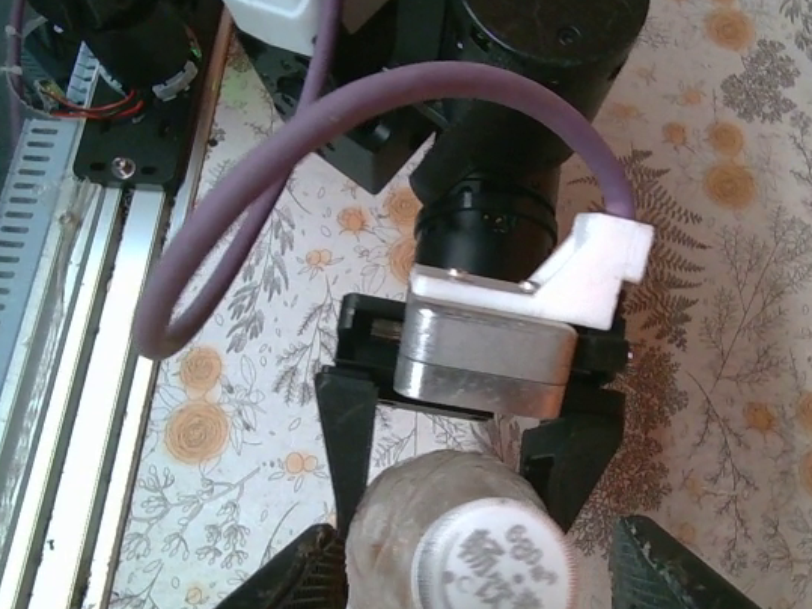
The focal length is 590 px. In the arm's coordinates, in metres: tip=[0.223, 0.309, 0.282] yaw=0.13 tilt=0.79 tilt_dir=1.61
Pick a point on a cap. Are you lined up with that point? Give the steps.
Cap: pixel (493, 569)
Going straight down, the gripper lands at: (478, 547)
Gap right in the image ~ 0.002 m
Gap up in the image ~ -0.004 m
Image right, in the arm's axes = (cos(yaw), sin(yaw)) = (cos(0.13), sin(0.13)) = (0.992, 0.130)
Image up, in the arm's axes = (-sin(yaw), cos(yaw)) = (-0.130, 0.992)
Move = gap right * image right + gap up * image up = 0.002 * (0.992, 0.130) + (-0.004) * (-0.130, 0.992) = (0.003, -0.004) m
Goal = tip + move = (0.223, 0.309) + (0.003, -0.004) = (0.226, 0.305) m
Length of the move = sqrt(0.003**2 + (-0.004)**2) = 0.005 m
Lined up (within 0.02 m)? 0.005 < 0.02, so yes
